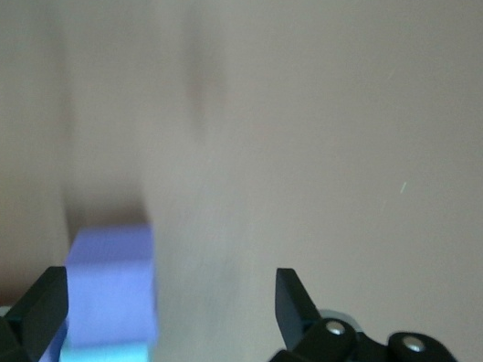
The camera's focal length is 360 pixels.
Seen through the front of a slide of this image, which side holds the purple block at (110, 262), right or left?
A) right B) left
B) left
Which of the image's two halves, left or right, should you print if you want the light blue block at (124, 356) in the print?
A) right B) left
B) left
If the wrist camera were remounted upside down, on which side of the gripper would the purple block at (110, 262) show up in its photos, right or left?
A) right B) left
A) right
